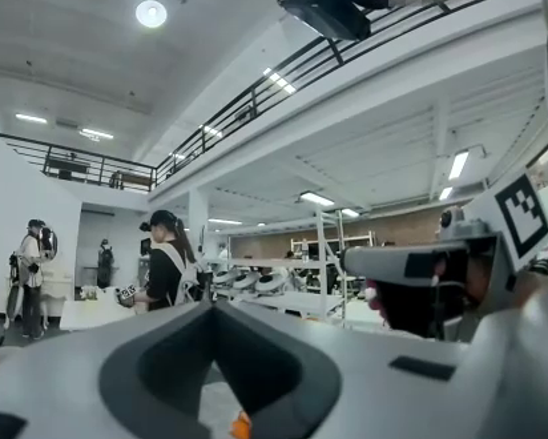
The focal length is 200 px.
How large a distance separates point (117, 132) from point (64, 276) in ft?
20.12

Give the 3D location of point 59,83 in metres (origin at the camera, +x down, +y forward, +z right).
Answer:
(-3.947, 2.782, -5.770)

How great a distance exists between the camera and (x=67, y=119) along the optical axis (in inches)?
158.17

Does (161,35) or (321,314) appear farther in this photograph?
(161,35)

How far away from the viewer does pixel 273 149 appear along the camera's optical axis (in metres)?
2.20

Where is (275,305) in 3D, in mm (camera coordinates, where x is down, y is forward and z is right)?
(916, 2124, 49)

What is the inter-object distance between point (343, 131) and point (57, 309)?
455.3cm

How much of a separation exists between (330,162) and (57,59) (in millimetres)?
6888

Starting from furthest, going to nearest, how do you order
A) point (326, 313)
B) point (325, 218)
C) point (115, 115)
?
point (115, 115)
point (325, 218)
point (326, 313)

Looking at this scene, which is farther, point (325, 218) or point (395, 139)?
point (395, 139)

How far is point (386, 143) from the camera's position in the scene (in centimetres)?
268.7

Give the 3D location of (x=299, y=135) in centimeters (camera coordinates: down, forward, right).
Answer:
(-84.7, 199.4, 29.0)

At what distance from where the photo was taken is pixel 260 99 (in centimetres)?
278.0

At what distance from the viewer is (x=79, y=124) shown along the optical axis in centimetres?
445.9

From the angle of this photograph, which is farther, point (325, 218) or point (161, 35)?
point (161, 35)

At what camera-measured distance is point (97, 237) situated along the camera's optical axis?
408.7cm

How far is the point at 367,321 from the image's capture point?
217.0 cm

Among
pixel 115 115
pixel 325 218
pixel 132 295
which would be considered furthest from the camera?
pixel 115 115

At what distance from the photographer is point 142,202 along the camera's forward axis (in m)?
4.50

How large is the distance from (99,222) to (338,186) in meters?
6.12

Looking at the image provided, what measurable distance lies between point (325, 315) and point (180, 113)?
5.37m

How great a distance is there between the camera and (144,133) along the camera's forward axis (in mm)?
5935

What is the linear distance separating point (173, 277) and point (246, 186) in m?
3.22
